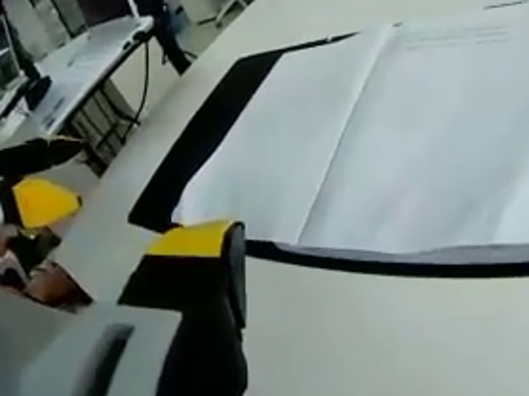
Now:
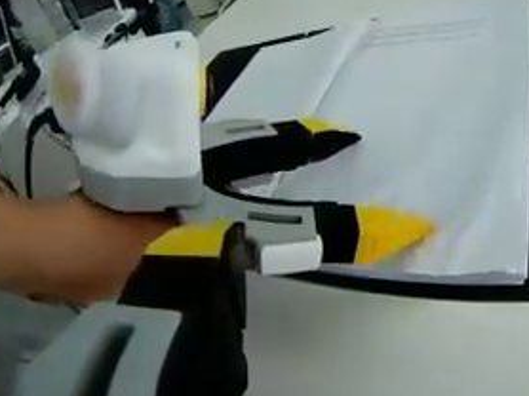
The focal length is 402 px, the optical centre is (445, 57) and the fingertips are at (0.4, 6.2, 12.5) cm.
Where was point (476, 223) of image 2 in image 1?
[513, 210]
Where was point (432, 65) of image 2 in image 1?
[462, 67]
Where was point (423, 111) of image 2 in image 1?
[457, 110]
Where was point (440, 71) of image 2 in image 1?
[470, 73]
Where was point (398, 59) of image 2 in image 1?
[429, 62]
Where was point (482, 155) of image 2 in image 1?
[514, 150]
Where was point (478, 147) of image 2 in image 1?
[510, 143]
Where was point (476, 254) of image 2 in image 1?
[517, 235]
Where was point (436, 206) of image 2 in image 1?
[472, 198]
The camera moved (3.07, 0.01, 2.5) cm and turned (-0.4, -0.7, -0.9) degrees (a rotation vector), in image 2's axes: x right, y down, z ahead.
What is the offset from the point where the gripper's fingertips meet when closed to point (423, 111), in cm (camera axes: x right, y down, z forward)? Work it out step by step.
Match in image 1: (457, 110)
Lens distortion: small
With the camera's turn undone = (457, 110) rotated by (0.4, 0.7, 0.9) degrees = (461, 107)
Disparity in x = 461 - 423 = 38 px
Pixels from centre = 461 - 445 = 16 px
Depth = (focal length * move right - pixels from centre * move ahead) / disparity = (402 * 3.07 - 16 * 2.5) / 38 = (1234.14 - 40) / 38 = 1194.14 / 38 = 31.4 cm
Right of the camera = (x - centre x) * depth / focal length = (423 - 445) * 31.4 / 402 = -1.7 cm
Down from the camera = (y - centre y) * depth / focal length = (111 - 57) * 31.4 / 402 = 4.2 cm
Offset = (right, down, depth) - fingertips = (-1.7, 4.2, 31.4) - (0.4, 6.2, 12.5) = (-2.1, -2.0, 18.9) cm
Between the fingers? no
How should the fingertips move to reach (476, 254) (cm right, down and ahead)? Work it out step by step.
Match in image 1: (517, 235)
Lens distortion: too large to triangulate
Depth ~ 19.0 cm
Right of the camera ~ 1.6 cm
Down from the camera ~ 10.1 cm
Offset = (right, down, depth) - fingertips = (1.6, 10.1, 19.0) - (0.4, 6.2, 12.5) = (1.2, 3.9, 6.5) cm
Between the fingers? no
